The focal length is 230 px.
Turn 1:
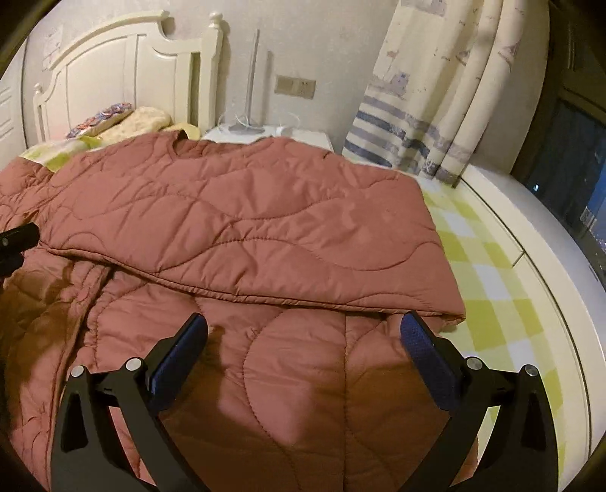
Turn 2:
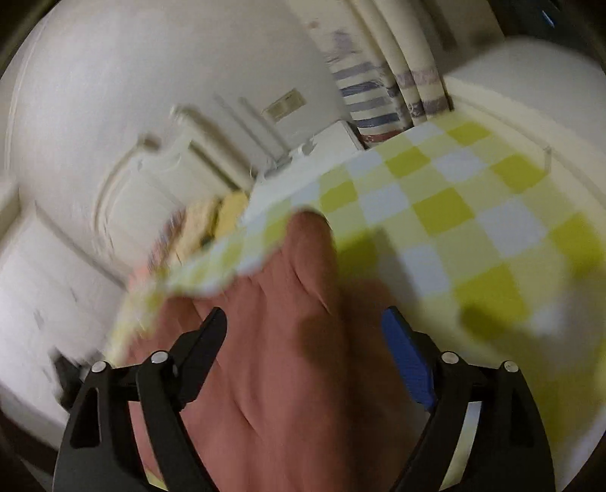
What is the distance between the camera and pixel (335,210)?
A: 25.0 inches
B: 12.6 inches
B
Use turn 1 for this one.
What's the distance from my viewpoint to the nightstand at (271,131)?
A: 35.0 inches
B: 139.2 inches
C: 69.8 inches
A
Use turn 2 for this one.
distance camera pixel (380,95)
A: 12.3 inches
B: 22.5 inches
B
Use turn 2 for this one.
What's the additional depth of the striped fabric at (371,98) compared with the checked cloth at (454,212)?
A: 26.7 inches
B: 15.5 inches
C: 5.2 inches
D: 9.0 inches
B
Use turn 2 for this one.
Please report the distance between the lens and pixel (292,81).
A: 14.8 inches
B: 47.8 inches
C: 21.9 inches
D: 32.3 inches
D
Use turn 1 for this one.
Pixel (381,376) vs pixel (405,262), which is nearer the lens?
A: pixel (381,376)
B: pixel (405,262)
A
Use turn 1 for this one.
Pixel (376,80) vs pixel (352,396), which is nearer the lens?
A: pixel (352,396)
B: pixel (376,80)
A
